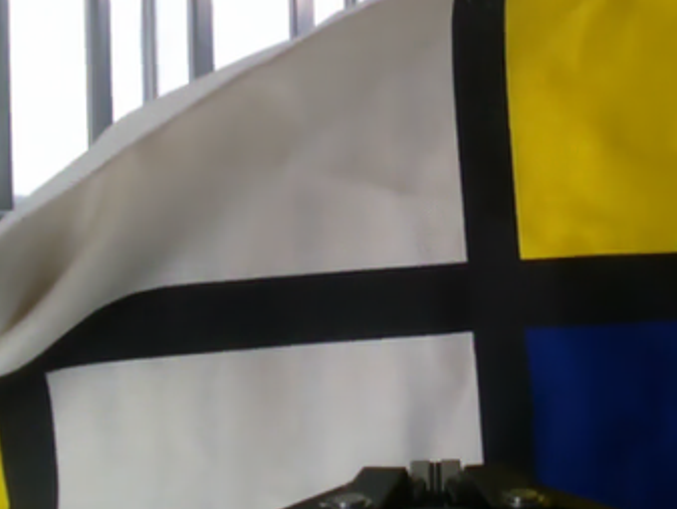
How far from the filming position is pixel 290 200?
1.180 feet

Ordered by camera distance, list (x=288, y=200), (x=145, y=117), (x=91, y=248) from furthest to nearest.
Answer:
(x=288, y=200) → (x=91, y=248) → (x=145, y=117)

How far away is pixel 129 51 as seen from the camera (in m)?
0.367

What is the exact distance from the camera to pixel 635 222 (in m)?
0.341

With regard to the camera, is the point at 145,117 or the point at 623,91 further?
the point at 623,91

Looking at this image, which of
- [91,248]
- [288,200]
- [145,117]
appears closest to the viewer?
[145,117]

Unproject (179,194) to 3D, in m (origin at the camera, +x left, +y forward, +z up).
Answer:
(0.058, 0.347, 0.023)

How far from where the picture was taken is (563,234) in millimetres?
345

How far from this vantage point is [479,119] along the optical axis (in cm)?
34.8

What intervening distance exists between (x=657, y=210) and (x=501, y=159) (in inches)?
2.52

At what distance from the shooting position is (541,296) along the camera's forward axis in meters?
0.348

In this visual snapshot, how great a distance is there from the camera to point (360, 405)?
1.180 ft

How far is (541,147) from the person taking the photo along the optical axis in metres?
0.345

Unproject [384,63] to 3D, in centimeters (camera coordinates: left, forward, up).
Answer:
(-1.8, 34.8, 7.4)

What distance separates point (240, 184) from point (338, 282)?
0.054 metres

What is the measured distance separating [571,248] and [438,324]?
0.196 feet

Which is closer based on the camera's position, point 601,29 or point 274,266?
point 601,29

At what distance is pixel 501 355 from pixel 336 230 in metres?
0.081

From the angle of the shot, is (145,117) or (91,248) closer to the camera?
(145,117)

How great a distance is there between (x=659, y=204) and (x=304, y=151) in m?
0.140

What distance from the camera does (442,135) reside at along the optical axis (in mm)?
350

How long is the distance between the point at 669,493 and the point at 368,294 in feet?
0.460

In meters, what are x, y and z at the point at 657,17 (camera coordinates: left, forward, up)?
(-0.122, 0.334, 0.091)
